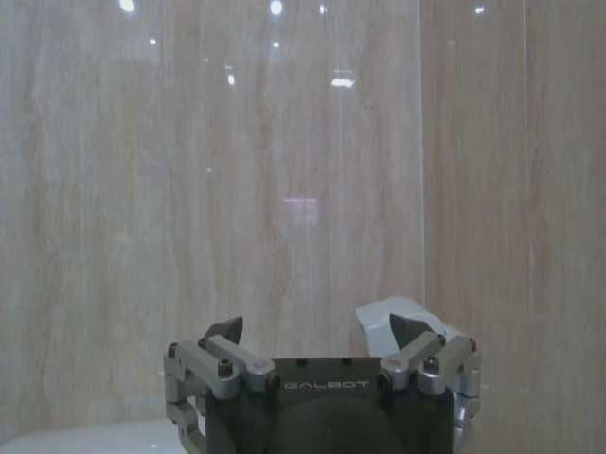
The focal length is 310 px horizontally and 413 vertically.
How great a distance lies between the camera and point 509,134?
362 mm

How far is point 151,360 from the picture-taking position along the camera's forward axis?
1.671 feet

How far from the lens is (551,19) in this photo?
302mm

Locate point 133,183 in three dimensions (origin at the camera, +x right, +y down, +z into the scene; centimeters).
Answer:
(-29.5, -6.1, 52.3)

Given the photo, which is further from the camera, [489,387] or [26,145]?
[26,145]

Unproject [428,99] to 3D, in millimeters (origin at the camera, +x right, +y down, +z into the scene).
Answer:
(219, -177, 549)

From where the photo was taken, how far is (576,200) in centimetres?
28.1

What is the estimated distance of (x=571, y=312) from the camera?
288 millimetres

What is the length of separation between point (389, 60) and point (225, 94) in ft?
0.972

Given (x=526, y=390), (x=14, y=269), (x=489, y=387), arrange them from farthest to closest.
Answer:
(x=14, y=269) → (x=489, y=387) → (x=526, y=390)

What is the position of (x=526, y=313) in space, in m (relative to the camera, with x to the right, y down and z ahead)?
(0.248, 0.069, 0.343)

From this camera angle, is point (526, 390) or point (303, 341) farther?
point (303, 341)

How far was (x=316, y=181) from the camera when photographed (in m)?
0.535

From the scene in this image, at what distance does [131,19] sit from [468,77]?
557 mm

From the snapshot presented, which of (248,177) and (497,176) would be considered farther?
(248,177)

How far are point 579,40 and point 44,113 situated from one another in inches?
28.82

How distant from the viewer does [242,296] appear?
52.0cm

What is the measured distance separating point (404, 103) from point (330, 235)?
0.222 m

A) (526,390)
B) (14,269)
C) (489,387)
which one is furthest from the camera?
(14,269)

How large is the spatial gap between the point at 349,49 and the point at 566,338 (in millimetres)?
448

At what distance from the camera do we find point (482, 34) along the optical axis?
0.405 meters

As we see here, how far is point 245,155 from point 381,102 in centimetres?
25.0

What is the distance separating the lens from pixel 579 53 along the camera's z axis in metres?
0.274
